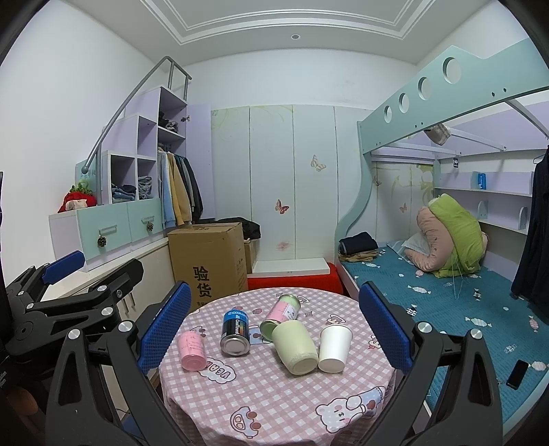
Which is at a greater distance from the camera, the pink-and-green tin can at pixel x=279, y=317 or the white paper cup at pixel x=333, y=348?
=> pink-and-green tin can
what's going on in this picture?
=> a black gripper with blue pads is reaching toward some cans and cups on a checked tablecloth in a bedroom.
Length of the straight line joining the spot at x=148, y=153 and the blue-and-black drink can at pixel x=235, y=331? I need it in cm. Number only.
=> 142.9
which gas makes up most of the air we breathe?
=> nitrogen
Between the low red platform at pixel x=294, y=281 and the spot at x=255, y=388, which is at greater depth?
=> low red platform at pixel x=294, y=281
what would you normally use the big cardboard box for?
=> it's for packing, storing or shipping things.
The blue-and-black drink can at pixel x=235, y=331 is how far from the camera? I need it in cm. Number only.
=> 40.3
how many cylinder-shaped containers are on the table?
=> five of them
